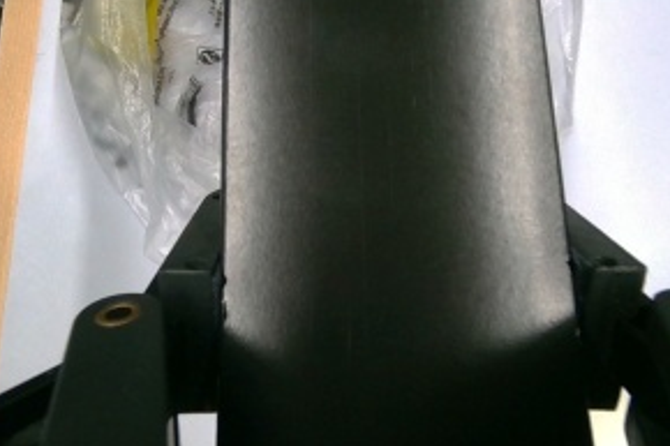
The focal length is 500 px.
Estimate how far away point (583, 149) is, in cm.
30.7
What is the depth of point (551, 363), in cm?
6.8
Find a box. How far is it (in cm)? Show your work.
Pixel: (386, 169)
Edges: (225, 182), (560, 182)
Span in pixels = 560 - 225 = 335 px
Actual span: about 5.1 cm
Distance = focal length * actual span / span in pixels = 500 * 5.1 / 335 = 7.6 cm
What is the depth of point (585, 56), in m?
0.322
